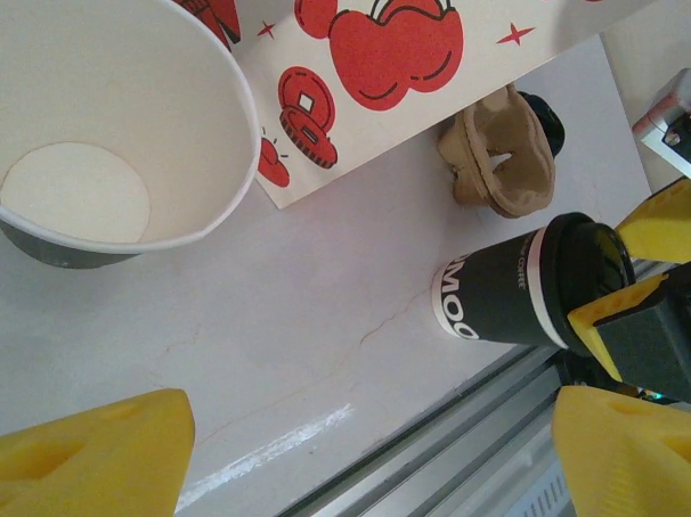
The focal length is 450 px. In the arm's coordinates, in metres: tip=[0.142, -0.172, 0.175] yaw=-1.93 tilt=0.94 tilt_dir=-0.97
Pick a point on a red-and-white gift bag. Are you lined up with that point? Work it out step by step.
Red-and-white gift bag: at (388, 50)
Going straight down, the gripper lands at: (165, 388)
Error right in the picture ~ 0.036 m
Error up in the picture ~ 0.128 m
Picture right, in the arm's axes = (cos(yaw), sin(yaw)) = (cos(-1.93), sin(-1.93)) = (-0.352, -0.936)
Picture up, in the arm's axes = (-sin(yaw), cos(yaw)) = (0.936, -0.352)
Move = error right * picture right + error up * picture up = 0.036 * (-0.352, -0.936) + 0.128 * (0.936, -0.352) = (0.107, -0.079) m
Target = tip + move = (0.142, -0.172) + (0.107, -0.079) = (0.249, -0.251) m
Length of the move = sqrt(0.107**2 + (-0.079)**2) = 0.133 m
Lined up (within 0.02 m)? 0.133 >= 0.02, so no
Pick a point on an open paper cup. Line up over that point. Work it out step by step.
Open paper cup: at (115, 120)
Going straight down, the gripper lands at: (165, 388)
Error right in the picture ~ -0.042 m
Error up in the picture ~ 0.115 m
Picture right, in the arm's axes = (cos(yaw), sin(yaw)) = (cos(-1.93), sin(-1.93)) = (-0.352, -0.936)
Picture up, in the arm's axes = (-sin(yaw), cos(yaw)) = (0.936, -0.352)
Move = error right * picture right + error up * picture up = -0.042 * (-0.352, -0.936) + 0.115 * (0.936, -0.352) = (0.122, -0.001) m
Target = tip + move = (0.142, -0.172) + (0.122, -0.001) = (0.264, -0.173) m
Length of the move = sqrt(0.122**2 + (-0.001)**2) = 0.122 m
Lined up before moving (within 0.02 m)? 0.122 >= 0.02, so no
